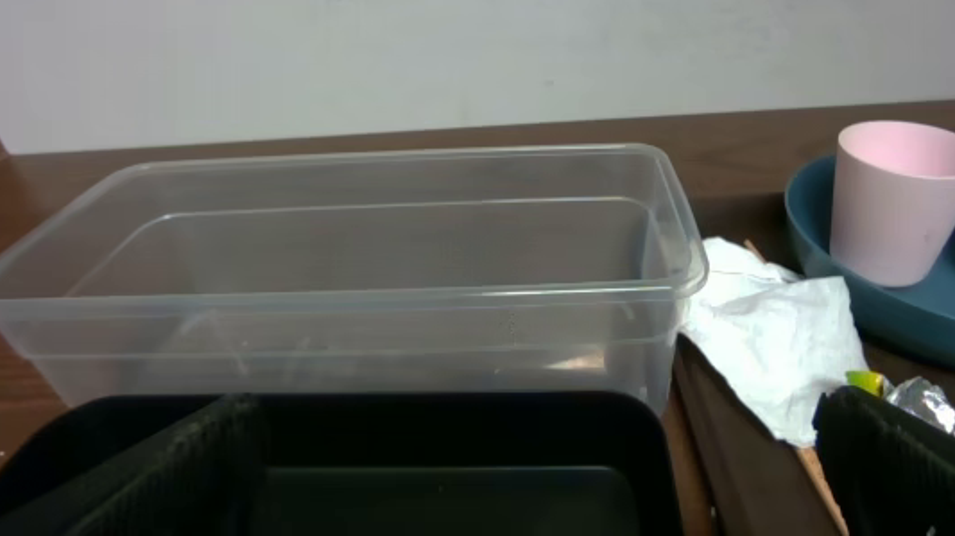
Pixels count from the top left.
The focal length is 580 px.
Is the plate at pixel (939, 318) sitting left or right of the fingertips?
right

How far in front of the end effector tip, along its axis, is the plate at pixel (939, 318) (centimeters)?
Roughly 15.8 centimeters ahead of the tips.

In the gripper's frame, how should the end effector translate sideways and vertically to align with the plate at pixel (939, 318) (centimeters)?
Go 19.2 centimeters right and 9.5 centimeters down.

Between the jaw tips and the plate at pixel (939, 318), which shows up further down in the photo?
The jaw tips are further down in the photo.

